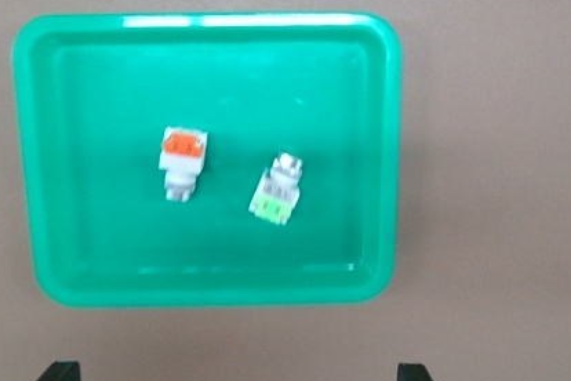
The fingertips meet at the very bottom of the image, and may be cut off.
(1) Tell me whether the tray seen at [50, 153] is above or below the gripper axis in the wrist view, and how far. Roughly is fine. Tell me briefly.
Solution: 5 cm up relative to the gripper axis.
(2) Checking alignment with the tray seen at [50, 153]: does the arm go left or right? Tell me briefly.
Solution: For the tray seen at [50, 153], it's left.
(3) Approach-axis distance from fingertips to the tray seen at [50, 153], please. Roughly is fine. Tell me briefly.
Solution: Roughly 32 cm ahead of the tips.
